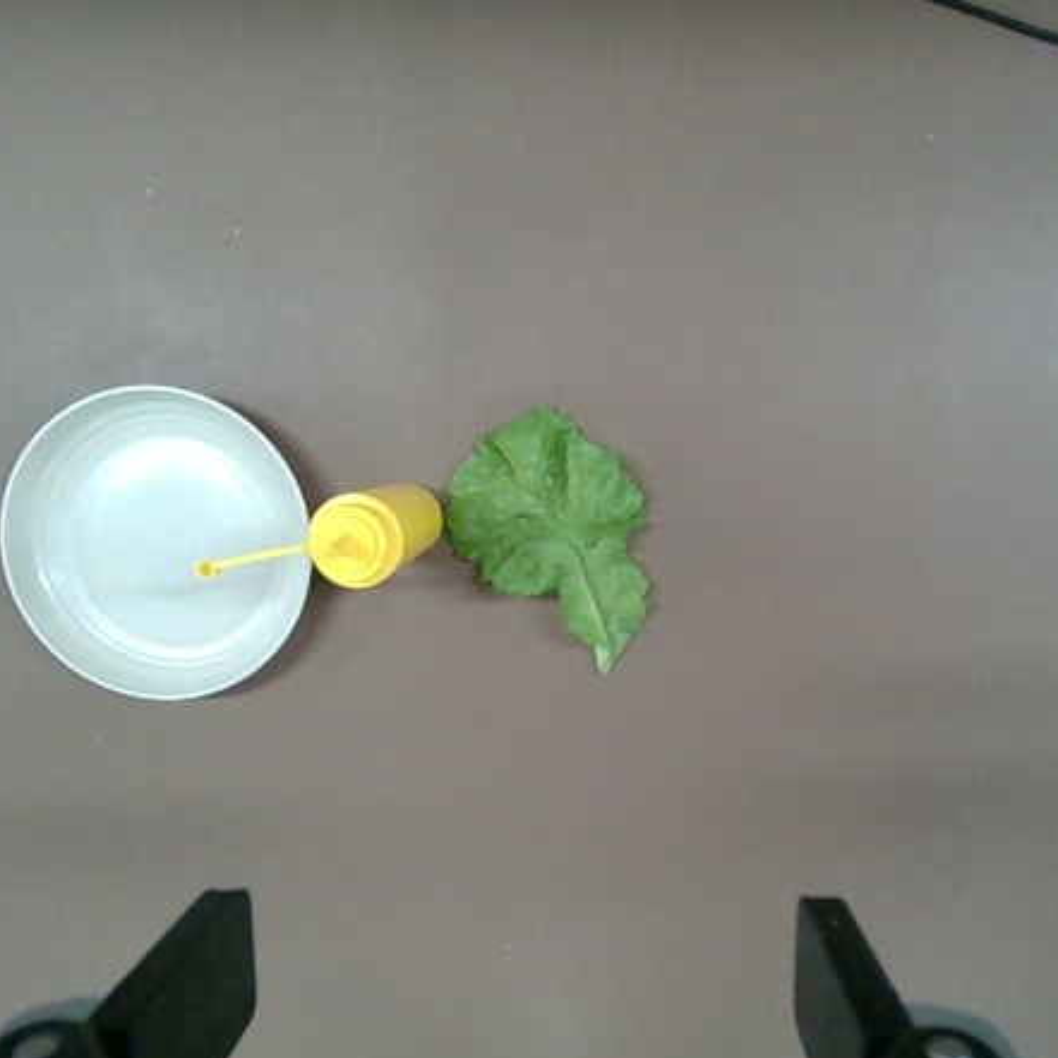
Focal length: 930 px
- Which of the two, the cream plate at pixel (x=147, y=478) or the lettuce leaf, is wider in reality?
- the cream plate
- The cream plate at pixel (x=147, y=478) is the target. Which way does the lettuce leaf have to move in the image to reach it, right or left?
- left
